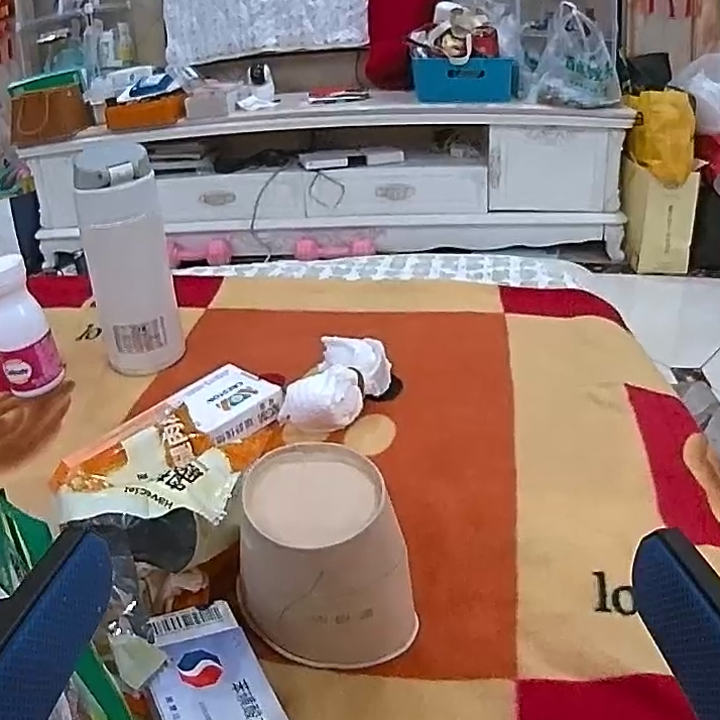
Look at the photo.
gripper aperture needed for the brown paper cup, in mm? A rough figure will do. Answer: about 65 mm
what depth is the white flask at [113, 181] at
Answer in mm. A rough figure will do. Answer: about 392 mm
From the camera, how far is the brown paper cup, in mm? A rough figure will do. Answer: about 214 mm
